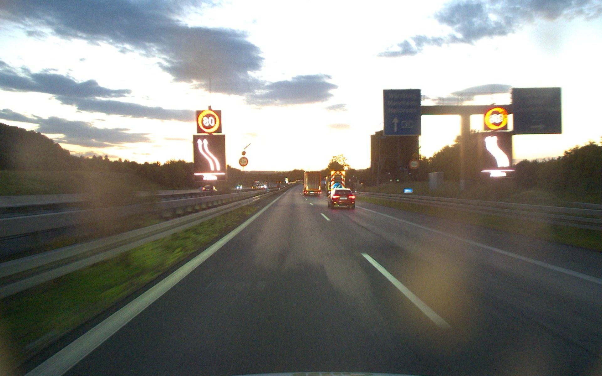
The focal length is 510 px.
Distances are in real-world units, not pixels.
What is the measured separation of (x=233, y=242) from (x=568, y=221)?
10.3 meters

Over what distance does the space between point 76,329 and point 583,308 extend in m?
6.20

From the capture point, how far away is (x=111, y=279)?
25.7 feet

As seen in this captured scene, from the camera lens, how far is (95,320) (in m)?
5.85

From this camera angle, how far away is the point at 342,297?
7113mm

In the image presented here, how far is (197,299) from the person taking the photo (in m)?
6.91

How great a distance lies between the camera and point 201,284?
8.11m

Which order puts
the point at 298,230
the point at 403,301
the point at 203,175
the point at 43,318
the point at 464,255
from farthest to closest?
the point at 203,175, the point at 298,230, the point at 464,255, the point at 403,301, the point at 43,318

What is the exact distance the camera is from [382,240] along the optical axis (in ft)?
49.7

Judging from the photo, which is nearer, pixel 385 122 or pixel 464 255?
pixel 464 255

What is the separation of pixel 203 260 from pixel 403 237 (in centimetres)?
761

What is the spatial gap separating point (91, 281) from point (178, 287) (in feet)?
4.12

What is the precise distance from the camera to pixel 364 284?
8.10 meters

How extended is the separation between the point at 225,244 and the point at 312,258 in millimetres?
3546

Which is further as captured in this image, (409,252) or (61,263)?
(409,252)

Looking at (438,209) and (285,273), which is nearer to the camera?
(285,273)

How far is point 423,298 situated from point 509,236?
11.0 metres

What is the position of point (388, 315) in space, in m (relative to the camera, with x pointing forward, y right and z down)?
(6.13, 0.99, 1.51)

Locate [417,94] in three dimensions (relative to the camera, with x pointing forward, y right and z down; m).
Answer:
(39.54, 8.69, -6.74)

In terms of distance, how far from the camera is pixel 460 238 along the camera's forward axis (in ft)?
52.1

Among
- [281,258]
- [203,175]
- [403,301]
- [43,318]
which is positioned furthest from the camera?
[203,175]

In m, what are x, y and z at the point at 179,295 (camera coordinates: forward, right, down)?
(7.10, -1.77, 1.48)

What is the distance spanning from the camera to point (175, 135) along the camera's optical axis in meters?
27.1
